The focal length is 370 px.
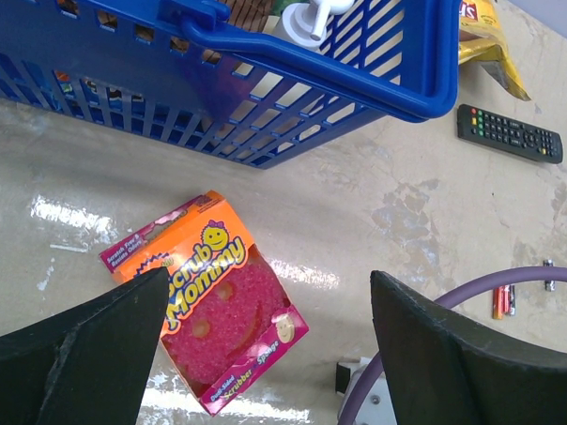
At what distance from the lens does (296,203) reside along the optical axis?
374 millimetres

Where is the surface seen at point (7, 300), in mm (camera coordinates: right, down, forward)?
(-203, 65, 269)

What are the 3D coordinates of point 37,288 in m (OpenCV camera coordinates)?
(-0.187, 0.058, 0.277)

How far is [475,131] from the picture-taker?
1.561ft

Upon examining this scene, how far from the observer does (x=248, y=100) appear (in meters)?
0.221

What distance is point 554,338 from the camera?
48.1cm

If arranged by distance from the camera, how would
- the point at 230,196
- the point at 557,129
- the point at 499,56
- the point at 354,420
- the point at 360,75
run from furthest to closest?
the point at 557,129, the point at 499,56, the point at 230,196, the point at 354,420, the point at 360,75

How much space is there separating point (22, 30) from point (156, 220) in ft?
0.540

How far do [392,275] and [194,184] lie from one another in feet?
0.764

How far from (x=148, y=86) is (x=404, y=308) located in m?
0.198

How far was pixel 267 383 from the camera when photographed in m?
0.328

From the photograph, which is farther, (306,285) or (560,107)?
(560,107)

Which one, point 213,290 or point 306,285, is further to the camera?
point 306,285

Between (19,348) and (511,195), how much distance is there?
0.569 metres

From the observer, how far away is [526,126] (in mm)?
510

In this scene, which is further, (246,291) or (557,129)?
(557,129)

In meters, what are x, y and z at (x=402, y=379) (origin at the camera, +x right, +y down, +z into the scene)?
(0.035, 0.049, 0.106)

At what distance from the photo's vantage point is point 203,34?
14.4cm

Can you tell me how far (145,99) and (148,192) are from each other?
0.323 ft

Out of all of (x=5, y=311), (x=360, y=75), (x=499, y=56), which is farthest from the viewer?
(x=499, y=56)

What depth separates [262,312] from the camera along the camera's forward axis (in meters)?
0.299

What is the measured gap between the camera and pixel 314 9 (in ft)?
0.673

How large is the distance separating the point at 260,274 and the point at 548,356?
250mm
